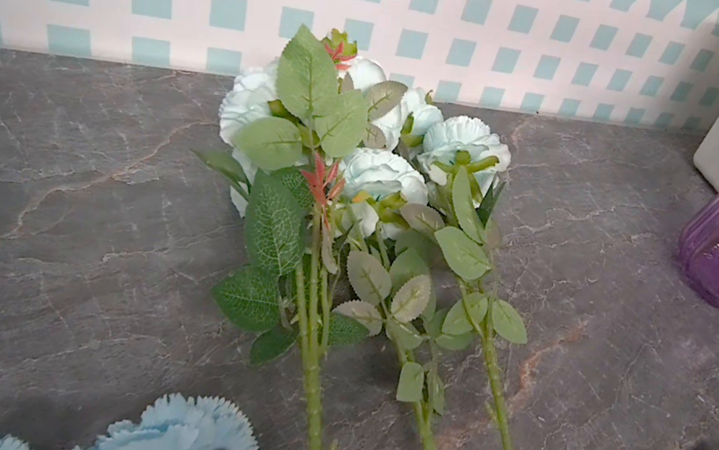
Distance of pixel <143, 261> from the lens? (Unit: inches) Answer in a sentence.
In this image, the depth of pixel <143, 261> is roughly 14.3 in.

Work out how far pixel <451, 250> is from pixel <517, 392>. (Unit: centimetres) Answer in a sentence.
The direct distance between pixel <451, 250> and pixel <517, 392> works out to 10.5 cm.

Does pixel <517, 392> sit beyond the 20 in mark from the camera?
No

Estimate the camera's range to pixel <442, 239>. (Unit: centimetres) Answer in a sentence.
Relative to the camera, pixel <442, 239> sits at a depth of 32.8 cm.

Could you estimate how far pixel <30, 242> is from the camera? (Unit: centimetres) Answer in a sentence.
Pixel <30, 242> has a depth from the camera of 35.6 cm.

